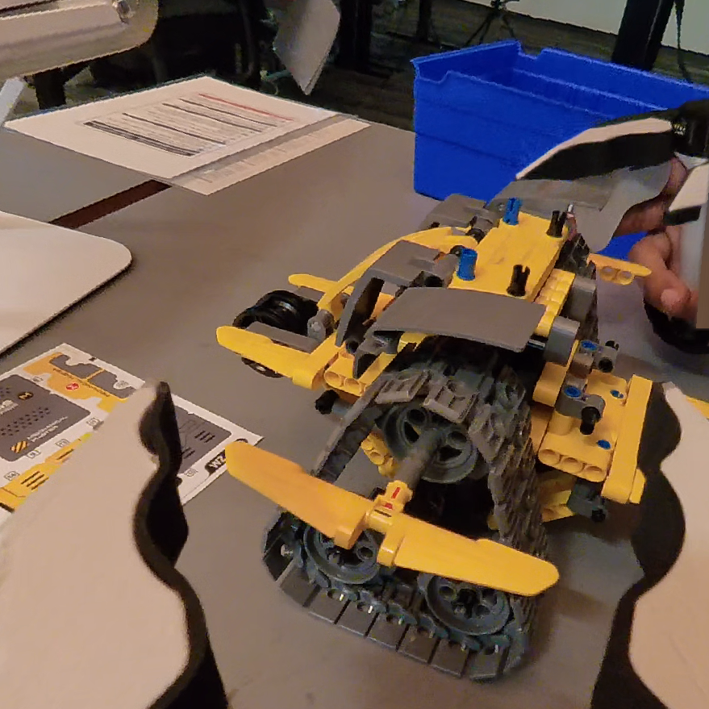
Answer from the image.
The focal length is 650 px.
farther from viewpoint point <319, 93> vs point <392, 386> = point <319, 93>
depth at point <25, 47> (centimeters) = 31.1
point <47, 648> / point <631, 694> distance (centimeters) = 6.5
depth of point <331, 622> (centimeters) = 22.7
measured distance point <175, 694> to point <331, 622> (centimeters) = 17.4
